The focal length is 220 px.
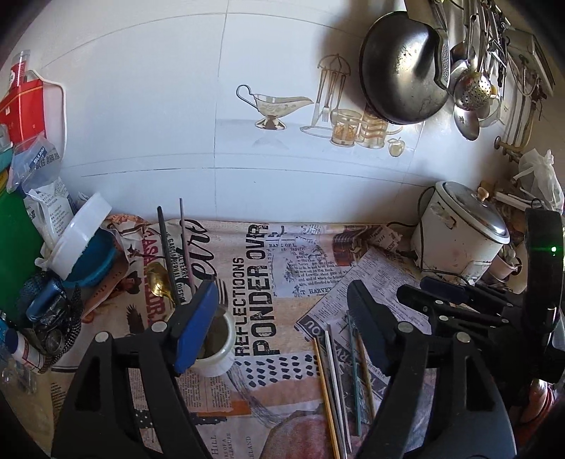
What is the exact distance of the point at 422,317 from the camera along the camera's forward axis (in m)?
0.373

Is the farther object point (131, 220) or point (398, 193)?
point (398, 193)

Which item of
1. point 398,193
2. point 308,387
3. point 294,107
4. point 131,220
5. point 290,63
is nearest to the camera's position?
point 308,387

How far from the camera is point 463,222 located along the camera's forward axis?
1.125 ft

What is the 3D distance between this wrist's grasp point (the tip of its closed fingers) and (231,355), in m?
0.207

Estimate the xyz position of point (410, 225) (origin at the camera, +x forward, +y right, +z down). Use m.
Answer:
(0.567, 0.381, -0.005)

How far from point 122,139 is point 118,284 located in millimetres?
284

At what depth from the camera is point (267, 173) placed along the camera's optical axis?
41.6 cm

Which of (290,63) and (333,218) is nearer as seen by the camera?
(290,63)

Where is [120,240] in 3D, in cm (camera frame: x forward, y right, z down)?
(32.3, -30.3, 2.4)

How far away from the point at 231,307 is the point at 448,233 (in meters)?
0.478

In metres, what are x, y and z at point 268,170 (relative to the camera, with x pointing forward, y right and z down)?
(0.411, -0.029, -0.111)

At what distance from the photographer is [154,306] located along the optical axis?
322 millimetres

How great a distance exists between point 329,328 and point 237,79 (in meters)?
0.453

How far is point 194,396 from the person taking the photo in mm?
221

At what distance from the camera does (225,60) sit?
0.873ft

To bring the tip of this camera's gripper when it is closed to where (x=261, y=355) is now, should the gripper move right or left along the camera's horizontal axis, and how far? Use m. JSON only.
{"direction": "left", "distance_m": 0.034}

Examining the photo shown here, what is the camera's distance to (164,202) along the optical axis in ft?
1.335

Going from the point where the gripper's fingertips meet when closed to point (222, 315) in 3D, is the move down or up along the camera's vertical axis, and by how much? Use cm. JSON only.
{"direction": "down", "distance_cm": 7.4}

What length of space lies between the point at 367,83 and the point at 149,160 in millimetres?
417

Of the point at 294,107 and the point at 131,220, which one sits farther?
the point at 131,220

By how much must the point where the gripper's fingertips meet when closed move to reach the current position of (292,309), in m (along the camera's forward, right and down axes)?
(0.240, 0.017, 0.112)

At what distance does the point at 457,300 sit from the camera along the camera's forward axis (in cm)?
14.9

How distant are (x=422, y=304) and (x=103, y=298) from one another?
0.465 m

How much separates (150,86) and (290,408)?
0.553 m

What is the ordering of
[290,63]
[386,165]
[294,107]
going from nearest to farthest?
[290,63] < [294,107] < [386,165]

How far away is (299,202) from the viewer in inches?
18.55
